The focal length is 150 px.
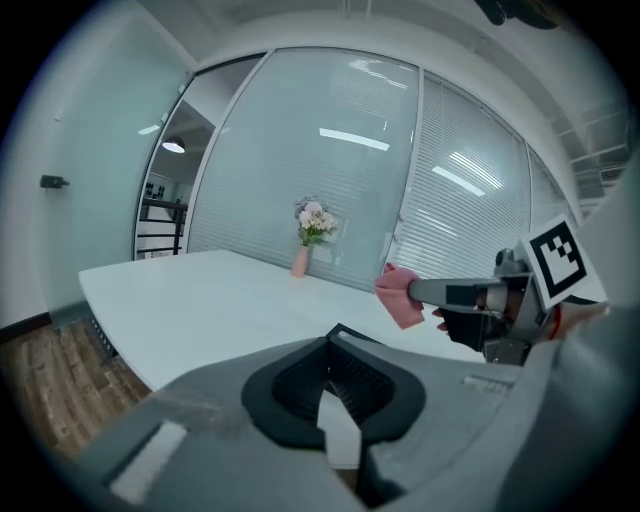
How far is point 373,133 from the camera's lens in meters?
0.583

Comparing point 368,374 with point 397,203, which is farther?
point 397,203

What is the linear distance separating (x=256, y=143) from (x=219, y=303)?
79.5cm

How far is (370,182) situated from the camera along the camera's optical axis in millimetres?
611

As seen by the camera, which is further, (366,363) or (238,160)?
(238,160)

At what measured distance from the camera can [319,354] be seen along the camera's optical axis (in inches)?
3.65

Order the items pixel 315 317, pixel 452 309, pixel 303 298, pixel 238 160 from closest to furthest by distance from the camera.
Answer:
pixel 452 309 < pixel 315 317 < pixel 303 298 < pixel 238 160

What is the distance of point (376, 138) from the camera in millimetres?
584

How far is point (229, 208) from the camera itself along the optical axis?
682mm

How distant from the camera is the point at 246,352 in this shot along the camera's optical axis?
0.573 feet

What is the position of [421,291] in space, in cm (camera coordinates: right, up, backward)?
(11.2, -3.8, -15.0)

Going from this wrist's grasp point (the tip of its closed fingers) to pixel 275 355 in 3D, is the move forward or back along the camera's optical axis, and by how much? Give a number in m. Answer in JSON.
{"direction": "back", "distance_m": 0.033}

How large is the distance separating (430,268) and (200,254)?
995 millimetres

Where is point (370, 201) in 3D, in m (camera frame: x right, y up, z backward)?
(0.210, 0.246, -0.619)

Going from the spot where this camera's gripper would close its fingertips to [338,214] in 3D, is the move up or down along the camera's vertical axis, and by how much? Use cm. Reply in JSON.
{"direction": "up", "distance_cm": 24.1}

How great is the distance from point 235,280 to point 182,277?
0.461 ft

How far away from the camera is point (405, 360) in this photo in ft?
0.203

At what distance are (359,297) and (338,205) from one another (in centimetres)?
39.3

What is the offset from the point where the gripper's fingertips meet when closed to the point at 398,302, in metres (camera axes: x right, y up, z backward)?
(0.087, -0.003, -0.063)

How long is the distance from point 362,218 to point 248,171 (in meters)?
0.607

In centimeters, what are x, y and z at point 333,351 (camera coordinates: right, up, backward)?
(0.8, -6.8, -9.9)

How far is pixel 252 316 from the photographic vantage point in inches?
10.22

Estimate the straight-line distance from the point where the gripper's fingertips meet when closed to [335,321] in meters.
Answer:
0.239

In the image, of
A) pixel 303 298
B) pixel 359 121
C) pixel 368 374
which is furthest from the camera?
pixel 359 121

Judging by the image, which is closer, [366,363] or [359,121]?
[366,363]

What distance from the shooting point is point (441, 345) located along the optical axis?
0.295 meters

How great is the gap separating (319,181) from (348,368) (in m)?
0.686
